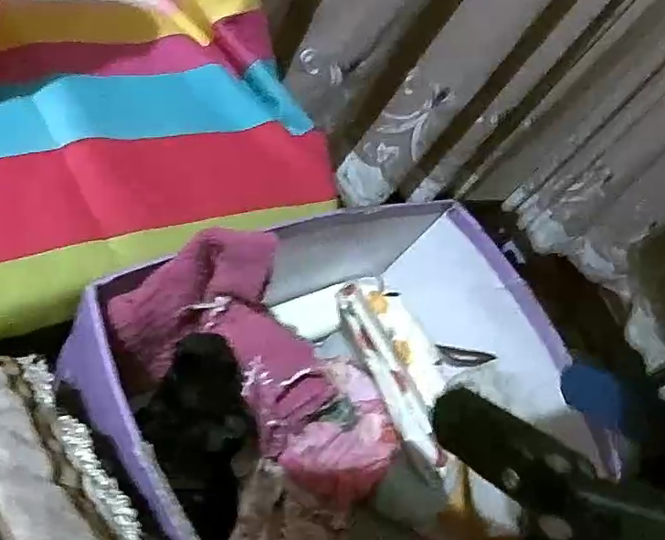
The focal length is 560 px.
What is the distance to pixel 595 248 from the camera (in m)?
1.690

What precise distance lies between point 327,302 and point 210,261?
7.33 inches

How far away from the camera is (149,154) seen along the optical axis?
29.9 centimetres

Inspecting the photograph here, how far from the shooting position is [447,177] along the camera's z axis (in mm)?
1327

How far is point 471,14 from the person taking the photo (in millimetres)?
927

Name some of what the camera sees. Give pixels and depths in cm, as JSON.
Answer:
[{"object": "purple cardboard box", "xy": [113, 397], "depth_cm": 19.2}]

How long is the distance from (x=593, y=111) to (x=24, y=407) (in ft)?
5.338

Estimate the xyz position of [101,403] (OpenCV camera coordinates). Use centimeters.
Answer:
(-8.8, 5.0, 19.8)

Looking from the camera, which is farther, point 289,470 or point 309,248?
point 309,248

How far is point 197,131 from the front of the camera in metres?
0.333

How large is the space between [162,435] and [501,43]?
95.9cm

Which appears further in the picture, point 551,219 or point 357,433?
point 551,219

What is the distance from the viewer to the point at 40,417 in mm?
165

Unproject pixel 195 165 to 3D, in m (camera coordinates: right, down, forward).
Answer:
(-0.076, -0.061, 0.312)

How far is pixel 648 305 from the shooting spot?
165.4 centimetres

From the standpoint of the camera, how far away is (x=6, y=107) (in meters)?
0.268

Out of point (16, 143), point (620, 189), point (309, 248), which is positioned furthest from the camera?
point (620, 189)

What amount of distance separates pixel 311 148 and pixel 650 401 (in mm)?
272
